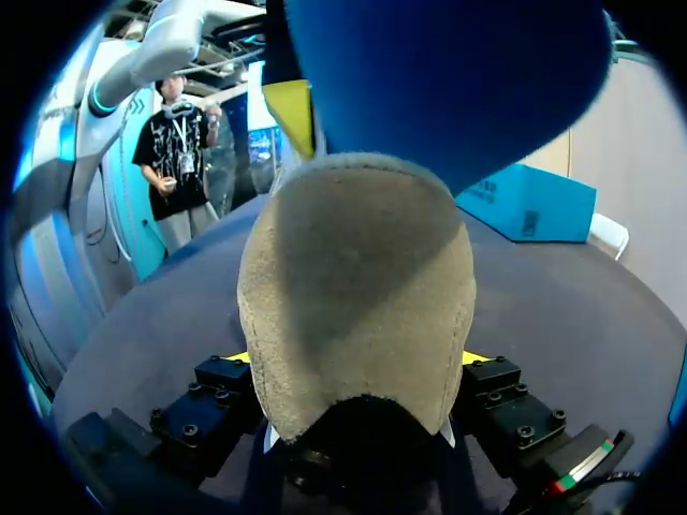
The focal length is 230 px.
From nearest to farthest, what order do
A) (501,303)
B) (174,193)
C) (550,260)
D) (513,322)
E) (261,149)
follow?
(513,322) → (501,303) → (550,260) → (174,193) → (261,149)

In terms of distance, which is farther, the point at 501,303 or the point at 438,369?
the point at 501,303

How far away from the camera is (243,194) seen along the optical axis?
200.2cm

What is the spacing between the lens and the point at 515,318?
0.569 feet

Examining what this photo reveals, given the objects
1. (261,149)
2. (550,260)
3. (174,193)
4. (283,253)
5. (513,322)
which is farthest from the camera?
(261,149)

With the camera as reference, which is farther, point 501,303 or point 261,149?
point 261,149

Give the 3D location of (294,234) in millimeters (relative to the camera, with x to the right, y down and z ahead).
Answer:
(-15, -7, 51)

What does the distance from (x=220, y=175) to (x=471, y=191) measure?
2373mm

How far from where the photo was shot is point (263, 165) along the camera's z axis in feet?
6.203

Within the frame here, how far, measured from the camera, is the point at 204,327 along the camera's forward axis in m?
0.173

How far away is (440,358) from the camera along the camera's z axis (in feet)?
0.189

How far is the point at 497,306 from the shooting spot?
0.633 feet

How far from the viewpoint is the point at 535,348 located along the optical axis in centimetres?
13.7

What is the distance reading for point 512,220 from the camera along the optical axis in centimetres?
33.3

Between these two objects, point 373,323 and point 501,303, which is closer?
point 373,323

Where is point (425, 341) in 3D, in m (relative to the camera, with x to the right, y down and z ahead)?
(0.018, 0.021, 0.056)

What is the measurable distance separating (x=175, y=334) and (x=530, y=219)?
537mm

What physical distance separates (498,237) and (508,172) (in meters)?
0.125

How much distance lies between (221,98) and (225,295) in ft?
8.645

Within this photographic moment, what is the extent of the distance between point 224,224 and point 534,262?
640 millimetres

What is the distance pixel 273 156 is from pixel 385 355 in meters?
2.226

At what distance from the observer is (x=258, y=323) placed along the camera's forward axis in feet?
0.185

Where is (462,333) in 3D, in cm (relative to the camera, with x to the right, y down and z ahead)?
(3.1, 2.1, 6.1)
